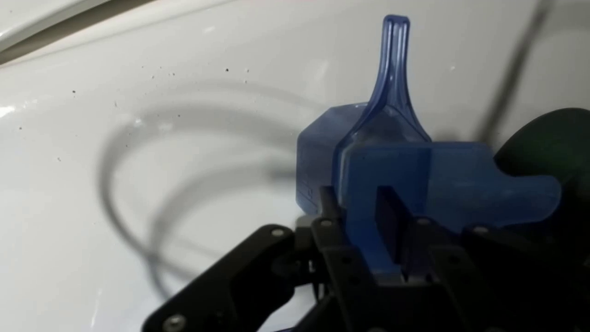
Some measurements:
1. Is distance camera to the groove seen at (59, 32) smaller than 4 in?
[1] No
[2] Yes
[1]
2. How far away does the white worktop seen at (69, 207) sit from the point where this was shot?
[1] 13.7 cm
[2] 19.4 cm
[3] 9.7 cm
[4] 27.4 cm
[2]
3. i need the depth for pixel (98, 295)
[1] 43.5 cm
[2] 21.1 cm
[2]
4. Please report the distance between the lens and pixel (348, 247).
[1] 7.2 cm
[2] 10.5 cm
[2]
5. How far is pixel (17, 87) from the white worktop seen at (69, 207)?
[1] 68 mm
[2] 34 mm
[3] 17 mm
[1]
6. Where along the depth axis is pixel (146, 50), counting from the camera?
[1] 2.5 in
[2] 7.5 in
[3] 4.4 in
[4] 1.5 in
[2]
